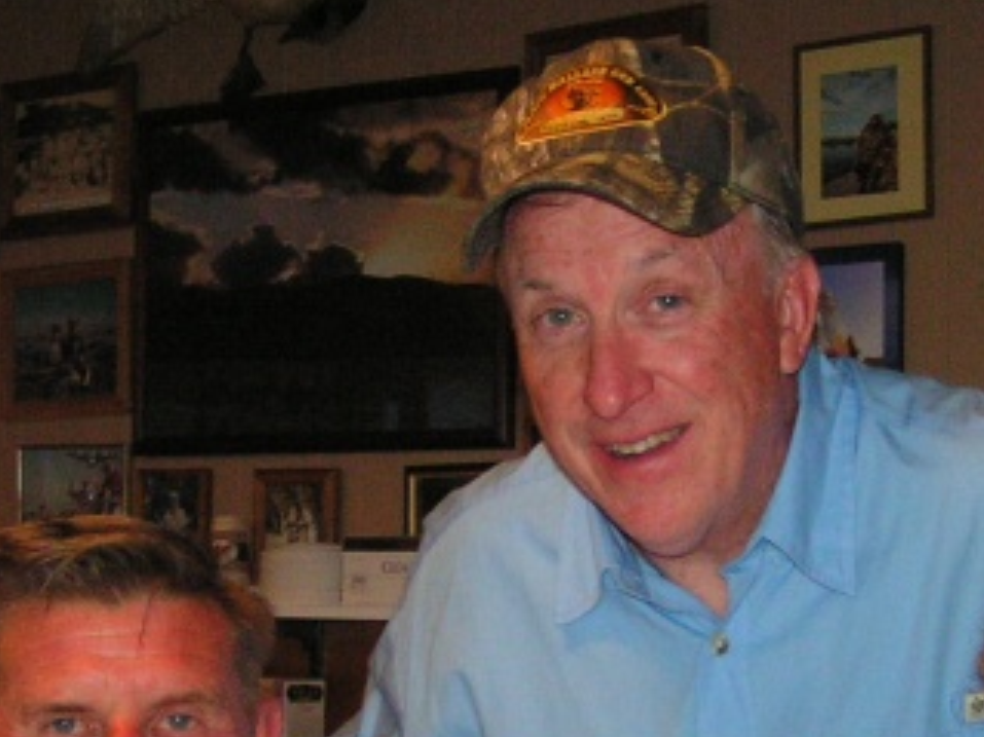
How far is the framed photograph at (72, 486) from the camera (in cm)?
464.3
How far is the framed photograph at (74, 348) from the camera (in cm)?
465.7
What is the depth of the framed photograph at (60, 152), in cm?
461.7
